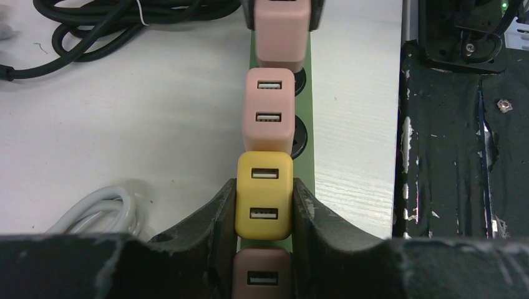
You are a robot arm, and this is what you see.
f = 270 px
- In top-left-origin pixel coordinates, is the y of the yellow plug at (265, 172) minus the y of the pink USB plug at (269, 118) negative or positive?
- Positive.
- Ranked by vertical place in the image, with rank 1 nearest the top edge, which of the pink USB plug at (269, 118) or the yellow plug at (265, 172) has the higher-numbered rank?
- The yellow plug.
